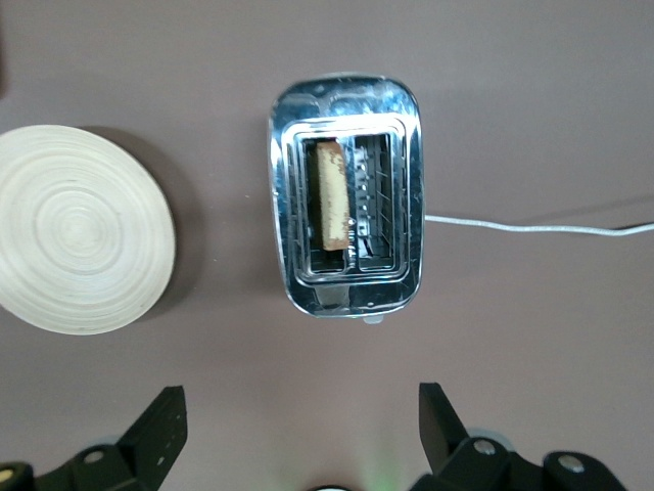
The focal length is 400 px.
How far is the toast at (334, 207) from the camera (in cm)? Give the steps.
Physical size ≈ 10.3 cm
Edges: (330, 141), (337, 249)
Size in pixels = √((337 - 330)² + (249 - 141)²) = 108 px
Distance = focal length × physical size / size in pixels = 400 × 10.3 / 108 = 38.1 cm
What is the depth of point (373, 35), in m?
0.527
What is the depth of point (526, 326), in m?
0.628
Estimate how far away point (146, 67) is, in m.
0.538
